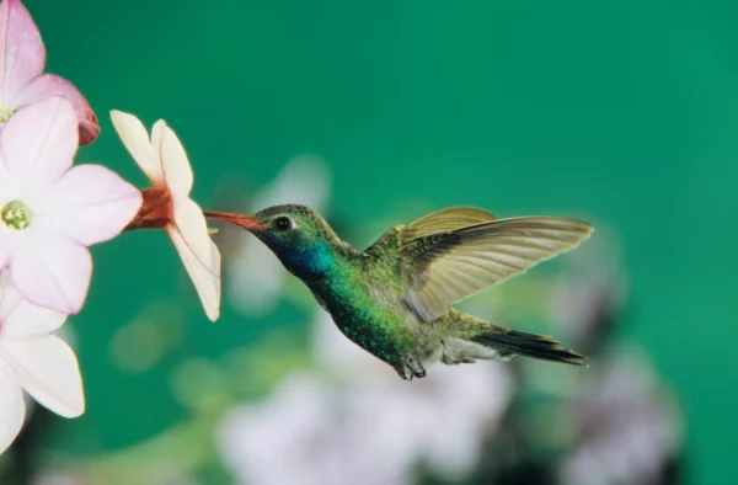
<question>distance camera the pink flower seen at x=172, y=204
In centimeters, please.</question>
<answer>29.4 cm.</answer>
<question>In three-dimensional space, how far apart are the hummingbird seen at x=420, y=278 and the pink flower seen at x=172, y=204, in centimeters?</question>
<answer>8.0 cm.</answer>
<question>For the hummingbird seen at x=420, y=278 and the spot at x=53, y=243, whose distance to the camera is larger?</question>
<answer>The hummingbird seen at x=420, y=278.</answer>
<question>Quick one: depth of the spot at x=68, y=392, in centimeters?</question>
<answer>29.7 cm.</answer>
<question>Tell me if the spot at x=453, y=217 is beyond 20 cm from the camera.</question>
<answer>Yes.</answer>
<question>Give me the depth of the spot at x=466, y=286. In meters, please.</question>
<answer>0.352 m.</answer>
